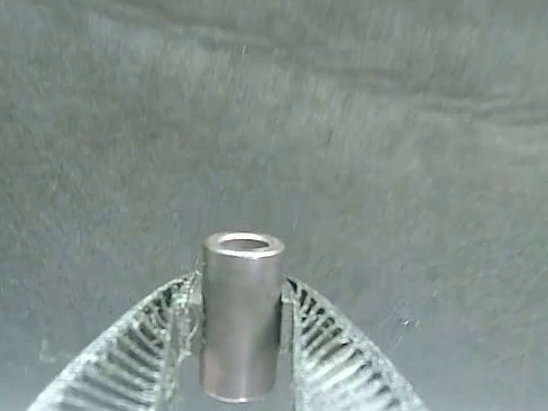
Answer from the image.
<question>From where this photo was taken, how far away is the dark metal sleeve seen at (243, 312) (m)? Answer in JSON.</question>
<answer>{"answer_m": 0.117}</answer>
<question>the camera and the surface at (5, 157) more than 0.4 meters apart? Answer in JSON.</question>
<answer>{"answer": false}</answer>
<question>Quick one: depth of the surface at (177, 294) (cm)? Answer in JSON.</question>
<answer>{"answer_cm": 12.1}</answer>
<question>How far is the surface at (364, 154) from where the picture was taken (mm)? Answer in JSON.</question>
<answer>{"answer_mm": 244}</answer>
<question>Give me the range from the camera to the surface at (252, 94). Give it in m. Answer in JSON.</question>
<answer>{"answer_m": 0.241}</answer>
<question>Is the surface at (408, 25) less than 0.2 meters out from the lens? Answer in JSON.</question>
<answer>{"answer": false}</answer>
